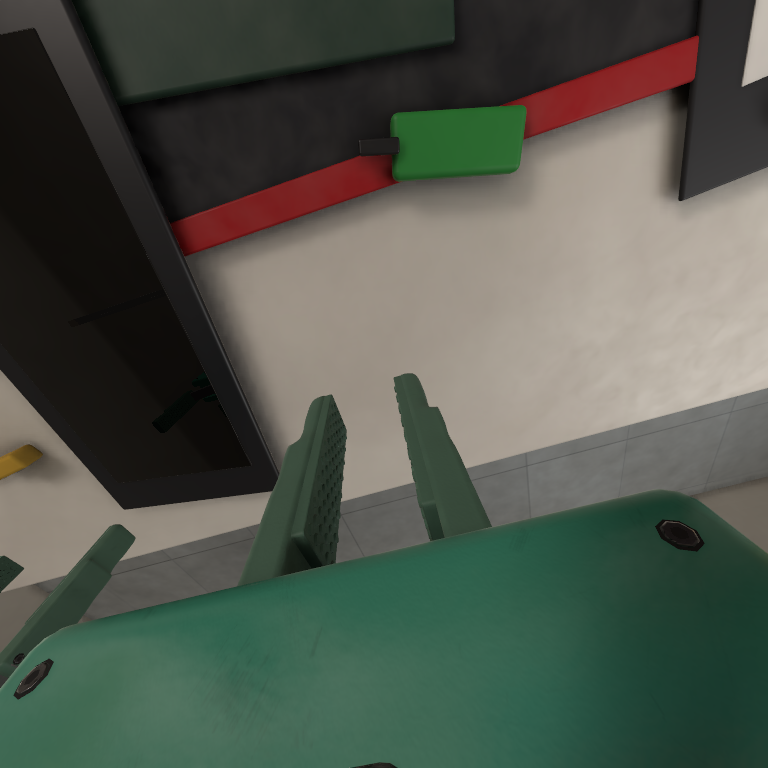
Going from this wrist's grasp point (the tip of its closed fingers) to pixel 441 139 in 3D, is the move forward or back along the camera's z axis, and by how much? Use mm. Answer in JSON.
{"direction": "forward", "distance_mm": 62}

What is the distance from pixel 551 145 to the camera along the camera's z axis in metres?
0.23

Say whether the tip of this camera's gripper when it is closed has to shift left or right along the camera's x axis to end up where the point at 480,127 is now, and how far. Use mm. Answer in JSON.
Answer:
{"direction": "right", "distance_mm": 78}

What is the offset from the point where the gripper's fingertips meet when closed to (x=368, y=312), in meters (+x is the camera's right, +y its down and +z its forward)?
(-0.008, -0.076, 0.139)

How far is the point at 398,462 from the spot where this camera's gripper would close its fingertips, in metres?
0.26

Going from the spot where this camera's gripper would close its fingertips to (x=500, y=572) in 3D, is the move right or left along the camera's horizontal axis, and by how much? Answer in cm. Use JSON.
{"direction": "right", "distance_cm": 2.4}

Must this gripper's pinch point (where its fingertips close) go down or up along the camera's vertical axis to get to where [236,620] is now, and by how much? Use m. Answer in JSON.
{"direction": "down", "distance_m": 0.031}

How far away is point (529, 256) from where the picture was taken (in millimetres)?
271

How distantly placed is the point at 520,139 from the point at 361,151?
0.12 m

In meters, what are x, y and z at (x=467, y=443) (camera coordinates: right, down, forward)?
(0.110, 0.078, 0.372)

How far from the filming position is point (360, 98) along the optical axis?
20.6 centimetres

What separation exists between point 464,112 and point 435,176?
41 millimetres

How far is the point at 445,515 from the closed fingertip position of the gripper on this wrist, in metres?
0.09

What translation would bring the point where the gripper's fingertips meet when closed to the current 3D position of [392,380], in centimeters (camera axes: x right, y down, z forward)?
(1.8, -0.8, 17.6)

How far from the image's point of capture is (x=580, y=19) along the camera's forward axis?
0.20 m

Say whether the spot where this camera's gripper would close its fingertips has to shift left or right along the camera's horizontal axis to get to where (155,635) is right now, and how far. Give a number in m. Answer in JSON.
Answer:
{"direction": "left", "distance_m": 0.027}

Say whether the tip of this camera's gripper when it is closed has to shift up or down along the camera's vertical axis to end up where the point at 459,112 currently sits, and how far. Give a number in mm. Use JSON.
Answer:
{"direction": "up", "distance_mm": 198}

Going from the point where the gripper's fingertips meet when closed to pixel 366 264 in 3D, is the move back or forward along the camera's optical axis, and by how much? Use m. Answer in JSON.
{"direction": "forward", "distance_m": 0.118}

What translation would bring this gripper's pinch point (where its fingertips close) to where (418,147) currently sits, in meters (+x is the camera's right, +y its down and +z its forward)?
(0.033, -0.179, 0.063)

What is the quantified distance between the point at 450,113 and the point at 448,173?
0.04 m
